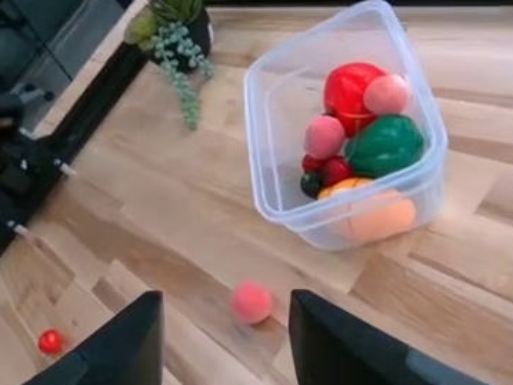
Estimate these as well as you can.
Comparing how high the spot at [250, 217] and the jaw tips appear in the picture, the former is higher.
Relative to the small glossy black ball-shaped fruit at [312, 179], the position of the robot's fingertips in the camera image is lower.
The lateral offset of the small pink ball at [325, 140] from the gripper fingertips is 10 cm right.
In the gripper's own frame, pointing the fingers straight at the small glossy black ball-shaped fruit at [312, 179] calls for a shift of 9 cm right and 4 cm down.
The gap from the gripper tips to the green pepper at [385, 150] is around 27 cm.
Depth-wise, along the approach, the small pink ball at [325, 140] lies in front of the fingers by 27 cm.
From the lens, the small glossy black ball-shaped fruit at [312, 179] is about 38 cm away.
